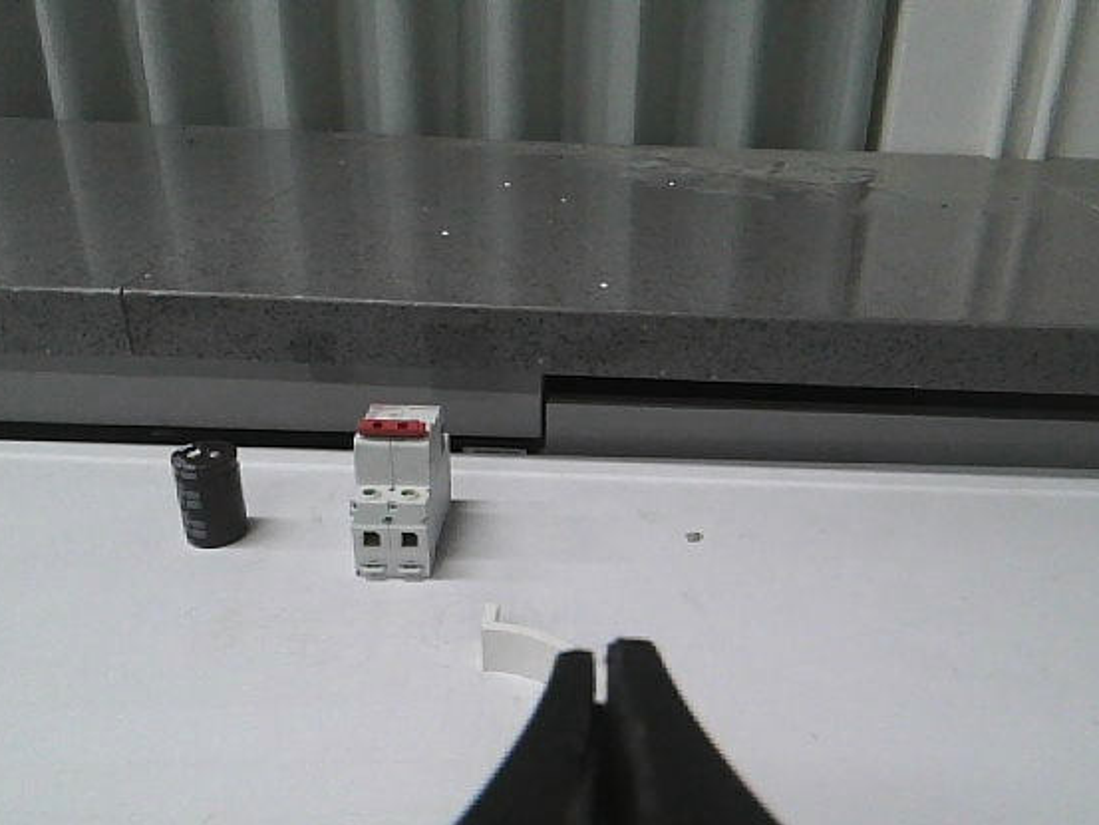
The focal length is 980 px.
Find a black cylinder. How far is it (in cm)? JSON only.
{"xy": [207, 476], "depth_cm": 47.2}
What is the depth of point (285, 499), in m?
0.534
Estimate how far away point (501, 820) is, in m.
0.077
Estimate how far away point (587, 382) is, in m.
0.592
